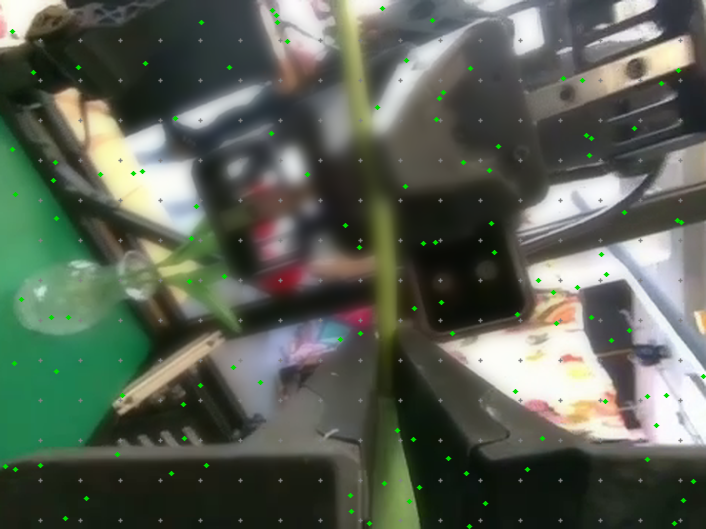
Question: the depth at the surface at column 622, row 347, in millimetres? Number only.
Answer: 3490

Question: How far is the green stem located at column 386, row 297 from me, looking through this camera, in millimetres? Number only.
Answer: 103

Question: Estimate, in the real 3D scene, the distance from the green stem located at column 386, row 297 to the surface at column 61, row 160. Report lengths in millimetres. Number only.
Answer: 591

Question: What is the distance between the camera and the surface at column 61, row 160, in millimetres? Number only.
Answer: 556

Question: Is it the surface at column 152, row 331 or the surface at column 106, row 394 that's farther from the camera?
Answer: surface at column 152, row 331

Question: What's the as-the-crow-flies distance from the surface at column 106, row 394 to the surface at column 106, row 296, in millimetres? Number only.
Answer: 161

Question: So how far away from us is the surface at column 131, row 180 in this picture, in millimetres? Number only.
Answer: 701

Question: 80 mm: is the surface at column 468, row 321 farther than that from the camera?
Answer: Yes

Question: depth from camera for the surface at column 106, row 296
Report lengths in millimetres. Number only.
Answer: 468

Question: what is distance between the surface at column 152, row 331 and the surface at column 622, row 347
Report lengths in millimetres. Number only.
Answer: 3654

